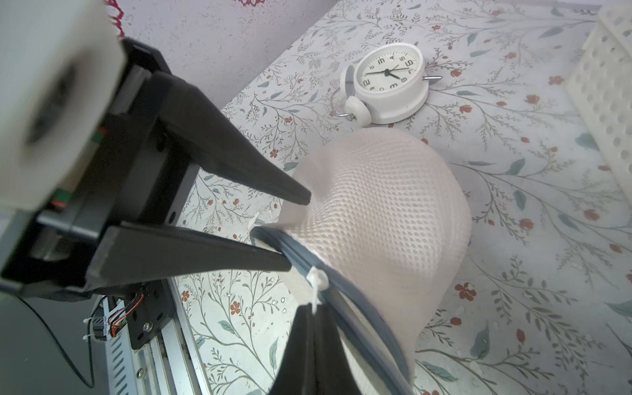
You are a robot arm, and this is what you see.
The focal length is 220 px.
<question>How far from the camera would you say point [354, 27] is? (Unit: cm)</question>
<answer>Looks like 50.8 cm.</answer>
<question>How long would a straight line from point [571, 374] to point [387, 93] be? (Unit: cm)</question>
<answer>About 31.9 cm, straight-line.</answer>
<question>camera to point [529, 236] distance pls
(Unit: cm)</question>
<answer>Close to 22.6 cm.</answer>
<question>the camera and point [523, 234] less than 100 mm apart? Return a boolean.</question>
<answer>False</answer>
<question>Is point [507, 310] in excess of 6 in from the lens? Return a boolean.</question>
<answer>True</answer>
